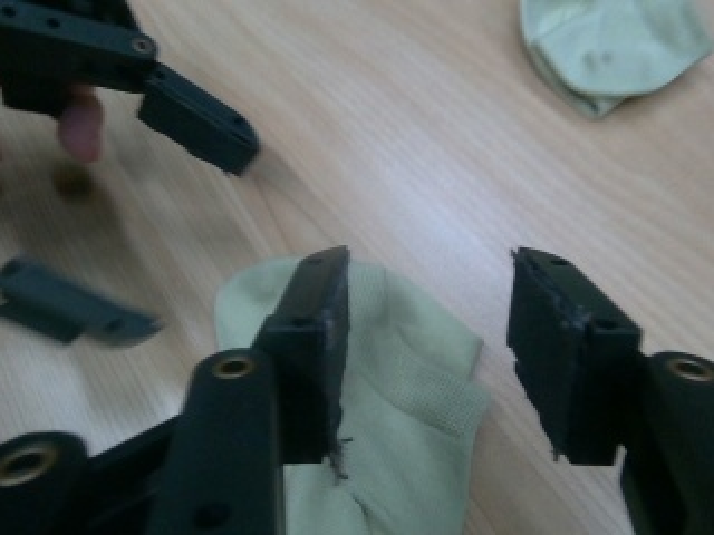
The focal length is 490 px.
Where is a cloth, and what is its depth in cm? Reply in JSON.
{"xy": [612, 47], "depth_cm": 21.8}
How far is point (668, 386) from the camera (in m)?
0.07
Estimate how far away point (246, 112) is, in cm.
22.2
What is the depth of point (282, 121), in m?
0.22
